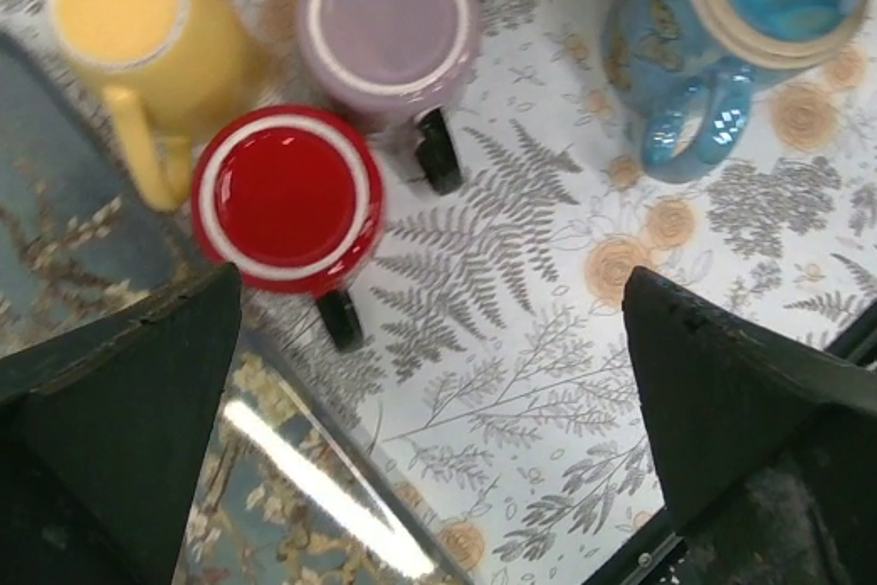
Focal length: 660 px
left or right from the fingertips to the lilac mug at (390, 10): Left.
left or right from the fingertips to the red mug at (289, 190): Left.
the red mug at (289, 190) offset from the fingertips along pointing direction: 99 mm.
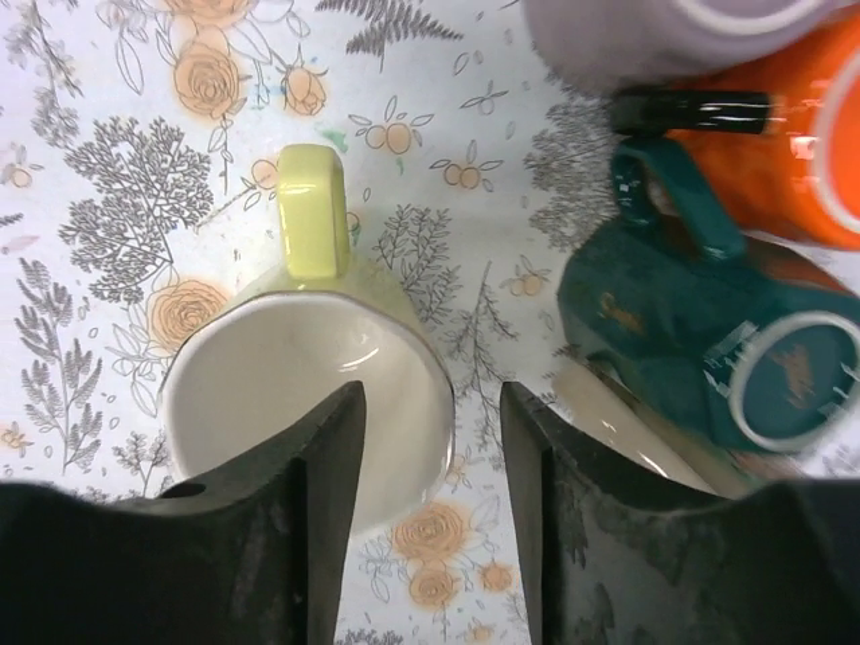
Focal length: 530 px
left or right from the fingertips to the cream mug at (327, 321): Left.
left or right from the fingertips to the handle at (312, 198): Left.
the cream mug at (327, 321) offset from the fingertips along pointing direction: 77 mm.
